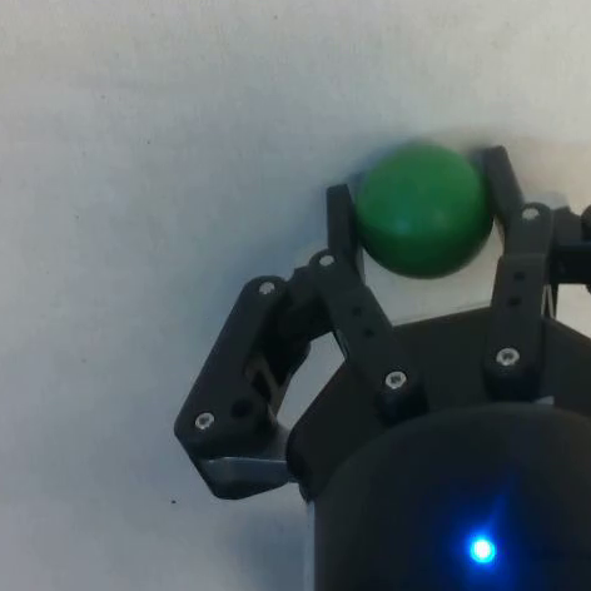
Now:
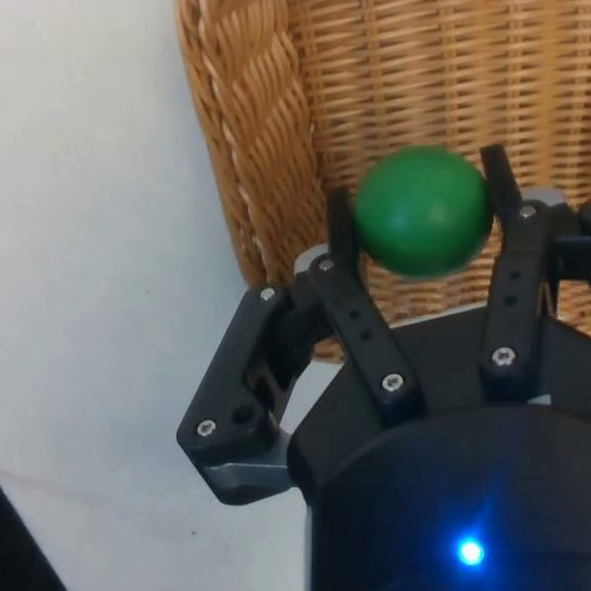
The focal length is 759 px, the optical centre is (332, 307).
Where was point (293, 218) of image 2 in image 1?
out of view
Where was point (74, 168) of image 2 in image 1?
out of view
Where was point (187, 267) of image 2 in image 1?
out of view
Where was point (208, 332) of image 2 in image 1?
out of view
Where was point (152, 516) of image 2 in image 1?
out of view
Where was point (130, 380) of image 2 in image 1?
out of view
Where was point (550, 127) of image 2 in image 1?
out of view
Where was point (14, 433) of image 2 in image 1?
out of view
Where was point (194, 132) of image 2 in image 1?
out of view
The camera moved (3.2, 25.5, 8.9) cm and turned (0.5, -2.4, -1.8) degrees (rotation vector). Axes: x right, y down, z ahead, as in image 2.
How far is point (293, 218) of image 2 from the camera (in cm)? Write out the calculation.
In image 1: out of view, so can't triangulate
Depth by eye ≈ 33.2 cm
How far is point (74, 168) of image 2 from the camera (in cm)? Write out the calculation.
In image 1: out of view, so can't triangulate
Depth by eye ≈ 36.8 cm
